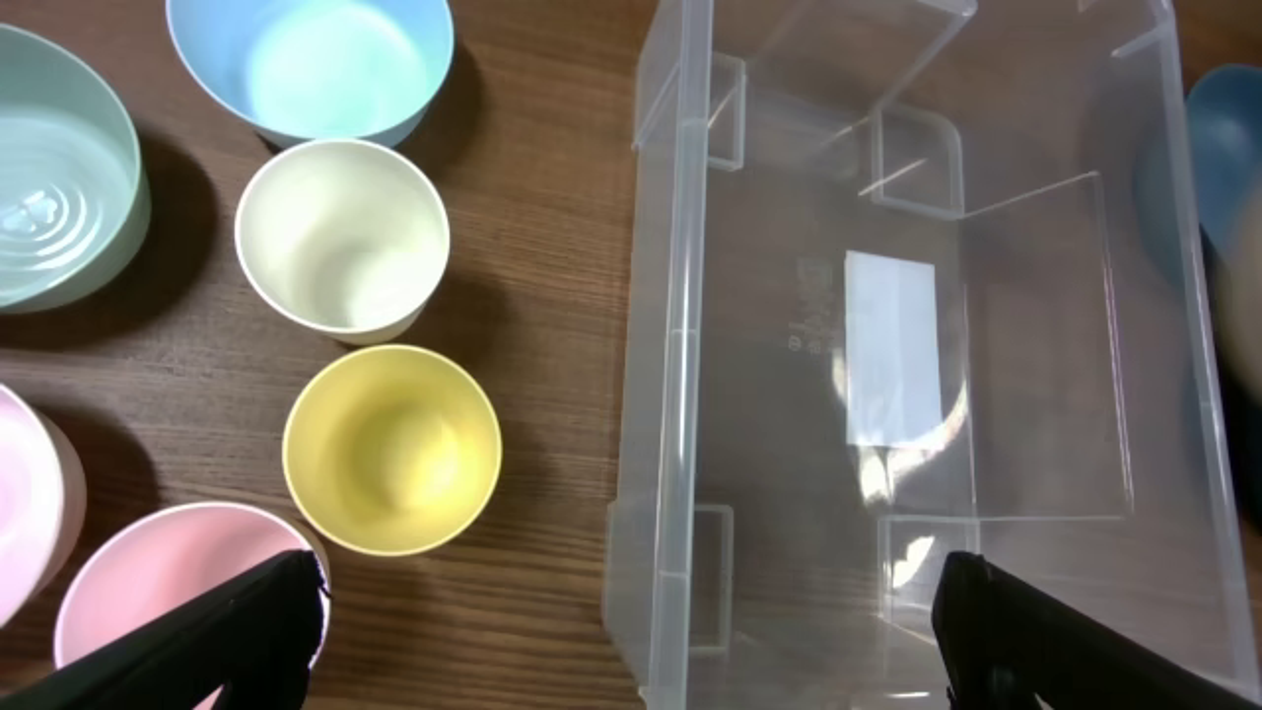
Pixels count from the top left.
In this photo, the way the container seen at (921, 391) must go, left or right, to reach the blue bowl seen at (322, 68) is left.
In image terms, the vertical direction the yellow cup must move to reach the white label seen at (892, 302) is up.
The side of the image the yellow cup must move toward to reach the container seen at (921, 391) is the right.
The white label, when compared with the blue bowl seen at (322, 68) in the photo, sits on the right.
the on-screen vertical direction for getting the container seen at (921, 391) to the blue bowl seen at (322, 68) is up
